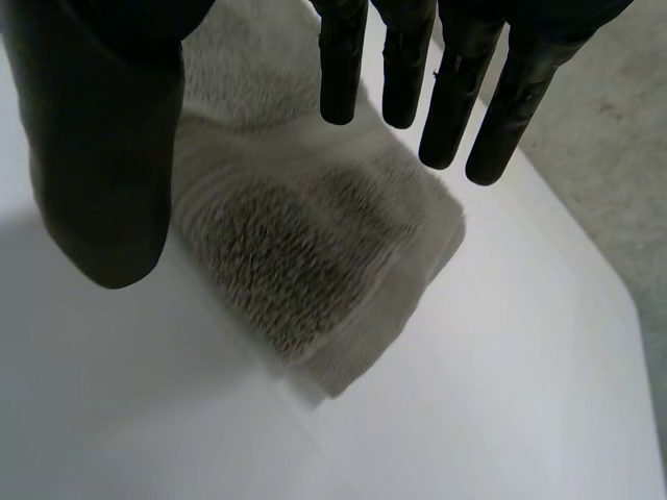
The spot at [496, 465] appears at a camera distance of 0.194 meters.
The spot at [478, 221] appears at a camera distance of 0.326 meters.
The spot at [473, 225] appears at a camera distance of 0.316 meters.
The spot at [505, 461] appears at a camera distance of 0.199 meters.
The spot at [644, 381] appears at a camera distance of 0.417 meters.
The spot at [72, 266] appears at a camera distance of 0.120 meters.
